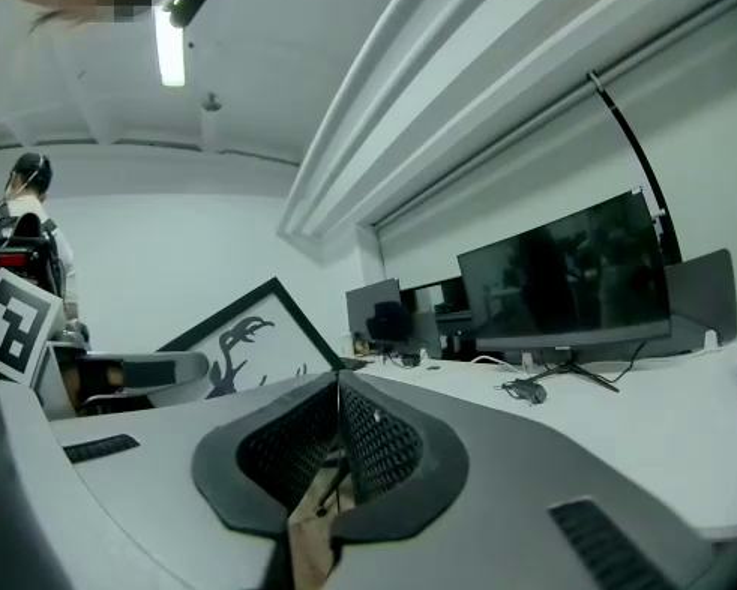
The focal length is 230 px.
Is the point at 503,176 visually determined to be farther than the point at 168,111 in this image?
No

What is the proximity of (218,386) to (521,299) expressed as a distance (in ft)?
2.53

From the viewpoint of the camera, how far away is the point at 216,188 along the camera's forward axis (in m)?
1.91

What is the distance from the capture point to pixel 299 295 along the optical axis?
2.23 meters

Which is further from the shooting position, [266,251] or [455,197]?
[266,251]

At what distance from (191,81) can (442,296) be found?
2489mm

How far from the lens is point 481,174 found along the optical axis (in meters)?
1.07

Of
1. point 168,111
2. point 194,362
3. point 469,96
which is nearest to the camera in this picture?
point 194,362

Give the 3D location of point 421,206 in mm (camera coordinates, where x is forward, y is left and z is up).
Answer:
(1463, -368, 592)

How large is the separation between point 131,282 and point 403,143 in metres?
2.42

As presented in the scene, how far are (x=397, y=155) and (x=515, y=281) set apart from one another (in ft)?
3.42

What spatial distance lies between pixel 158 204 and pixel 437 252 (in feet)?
8.35

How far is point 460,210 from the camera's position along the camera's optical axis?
1.23 metres

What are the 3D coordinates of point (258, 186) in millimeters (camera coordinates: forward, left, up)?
(2182, 1226, 1211)

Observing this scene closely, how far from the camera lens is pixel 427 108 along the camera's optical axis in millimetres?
911

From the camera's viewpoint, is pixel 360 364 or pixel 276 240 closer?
pixel 360 364

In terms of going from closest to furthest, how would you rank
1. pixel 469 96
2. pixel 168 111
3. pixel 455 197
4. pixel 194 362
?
1. pixel 194 362
2. pixel 469 96
3. pixel 455 197
4. pixel 168 111

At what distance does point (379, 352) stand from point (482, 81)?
1.61m

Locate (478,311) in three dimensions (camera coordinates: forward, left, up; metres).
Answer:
(0.785, -0.388, -0.064)

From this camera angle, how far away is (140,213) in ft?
4.70

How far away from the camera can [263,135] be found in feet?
6.95

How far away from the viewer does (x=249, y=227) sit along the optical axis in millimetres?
2050

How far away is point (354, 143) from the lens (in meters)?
1.11
